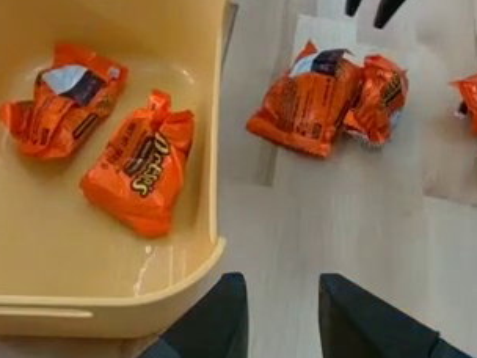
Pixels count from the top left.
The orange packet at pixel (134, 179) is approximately 4.5 centimetres in width.
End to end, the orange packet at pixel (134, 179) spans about 6.7 centimetres.
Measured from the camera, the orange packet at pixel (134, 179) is 25.7 centimetres away.
